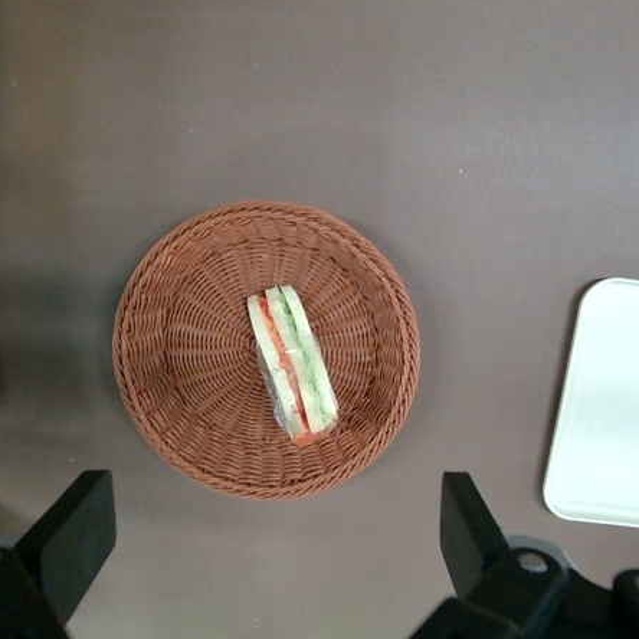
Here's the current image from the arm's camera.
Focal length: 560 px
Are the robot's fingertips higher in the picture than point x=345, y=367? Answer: Nope.
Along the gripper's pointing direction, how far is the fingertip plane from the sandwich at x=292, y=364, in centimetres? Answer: The sandwich at x=292, y=364 is 32 centimetres ahead.
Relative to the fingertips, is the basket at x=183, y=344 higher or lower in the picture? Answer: In the picture, the basket at x=183, y=344 appears higher than the fingertips.
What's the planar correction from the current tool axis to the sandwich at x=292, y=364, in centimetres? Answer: Go 1 centimetre left and 6 centimetres down.
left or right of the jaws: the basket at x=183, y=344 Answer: From what I can see, left.
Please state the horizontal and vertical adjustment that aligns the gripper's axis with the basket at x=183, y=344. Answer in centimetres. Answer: Move the gripper 13 centimetres left and 6 centimetres down.
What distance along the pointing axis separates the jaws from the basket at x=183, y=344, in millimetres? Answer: I'd say 407 millimetres.
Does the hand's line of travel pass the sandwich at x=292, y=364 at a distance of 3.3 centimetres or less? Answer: Nope.
